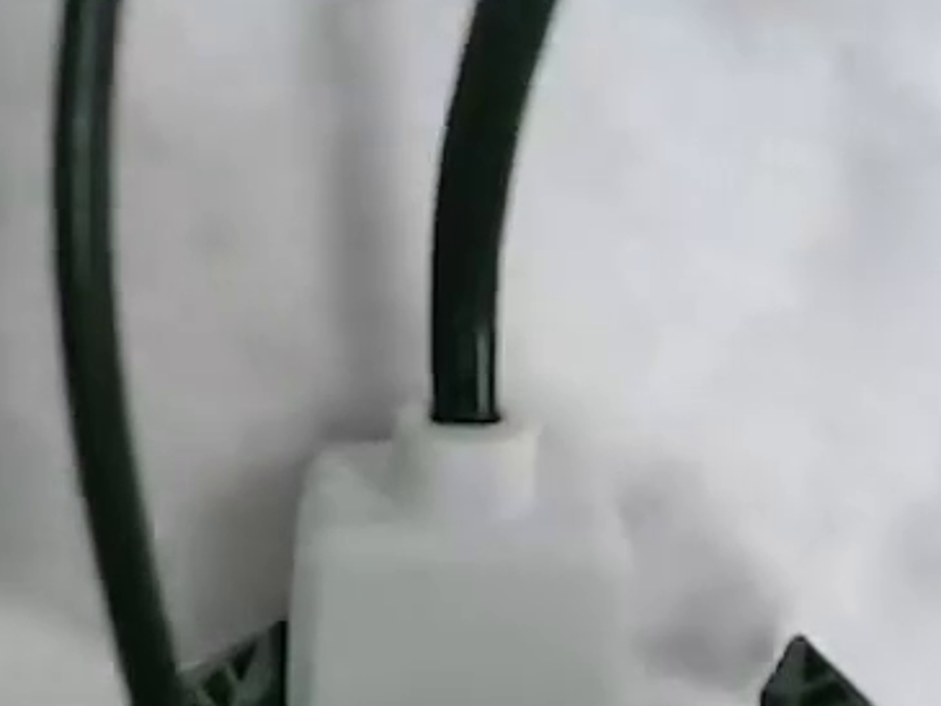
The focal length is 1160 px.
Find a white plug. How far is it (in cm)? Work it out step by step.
Position in the image: (460, 570)
Edges: (289, 675), (611, 688)
Size in pixels = sqrt((611 - 289)^2 + (688 - 675)^2) = 322 px
True size: about 2.9 cm
Depth = focal length * true size / size in pixels = 1160 * 2.9 / 322 = 10.4 cm
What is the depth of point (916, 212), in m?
0.10
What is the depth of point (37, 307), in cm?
10.8
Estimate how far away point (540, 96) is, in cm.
9.6
